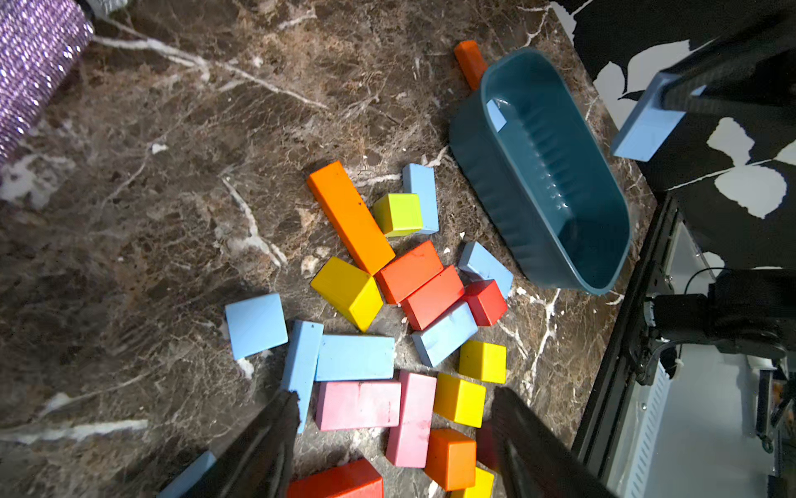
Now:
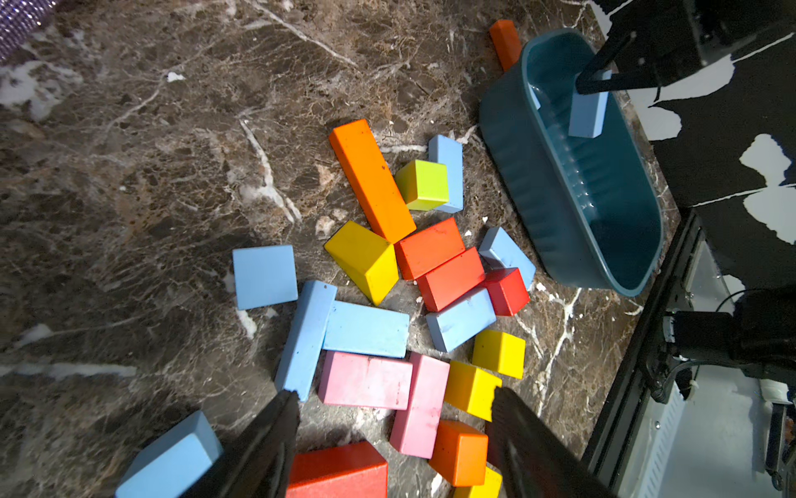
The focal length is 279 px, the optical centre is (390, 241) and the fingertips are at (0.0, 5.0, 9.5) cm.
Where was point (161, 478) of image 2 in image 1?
out of view
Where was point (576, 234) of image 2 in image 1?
[546, 242]
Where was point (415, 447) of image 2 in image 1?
[408, 458]
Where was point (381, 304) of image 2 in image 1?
[368, 330]
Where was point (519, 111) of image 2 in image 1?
[482, 133]
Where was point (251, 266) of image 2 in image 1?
[242, 315]
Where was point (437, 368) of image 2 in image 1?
[424, 383]
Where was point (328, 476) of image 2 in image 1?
[330, 495]
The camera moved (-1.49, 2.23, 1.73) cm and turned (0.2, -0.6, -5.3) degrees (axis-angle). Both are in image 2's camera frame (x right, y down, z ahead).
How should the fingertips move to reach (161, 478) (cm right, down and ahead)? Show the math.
In image 1: out of view, so can't triangulate
Depth: about 11.7 cm
Right of the camera: about -9.6 cm
Down from the camera: about 9.3 cm
Offset = (right, down, depth) - fingertips = (-9.6, 9.3, 11.7) - (0.0, 5.0, 9.5) = (-9.6, 4.3, 2.2) cm
Between the fingers? no
